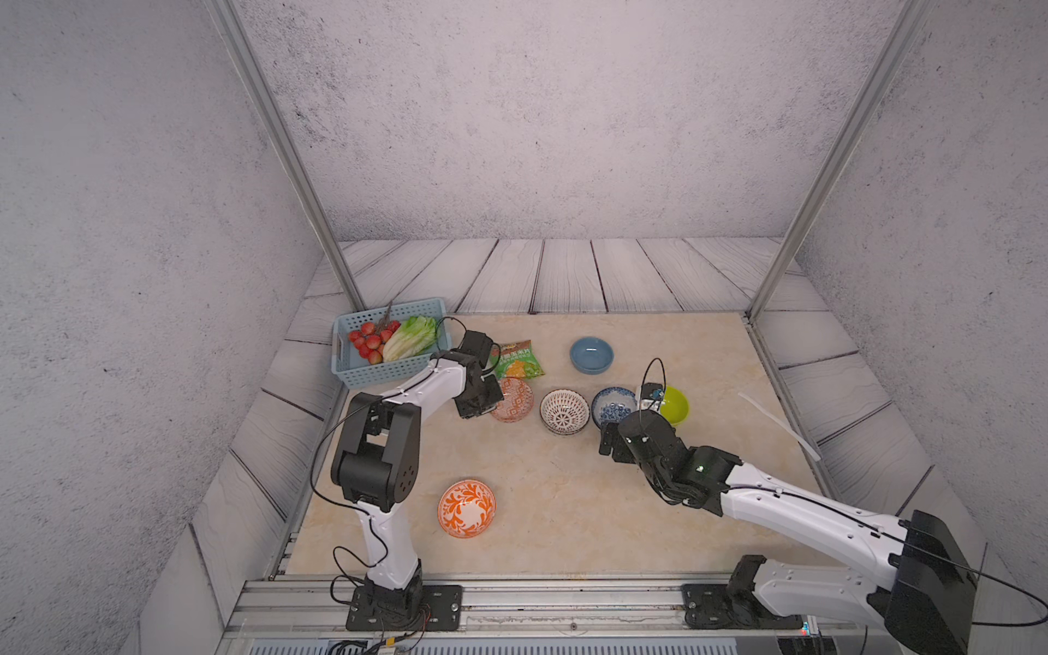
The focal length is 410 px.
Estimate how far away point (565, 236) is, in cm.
107.3
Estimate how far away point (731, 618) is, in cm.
72.5
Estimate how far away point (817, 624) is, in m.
0.719
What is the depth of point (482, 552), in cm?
81.7
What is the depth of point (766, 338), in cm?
123.7
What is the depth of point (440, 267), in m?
1.145
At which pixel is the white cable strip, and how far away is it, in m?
(802, 444), 0.966 m
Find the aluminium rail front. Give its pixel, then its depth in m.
(487, 607), 0.760 m
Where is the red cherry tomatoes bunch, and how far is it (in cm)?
(368, 341), 112.2 cm
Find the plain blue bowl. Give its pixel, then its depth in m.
(591, 355), 1.113 m
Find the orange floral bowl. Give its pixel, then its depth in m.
(466, 508), 0.854 m
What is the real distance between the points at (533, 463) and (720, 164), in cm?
79.9
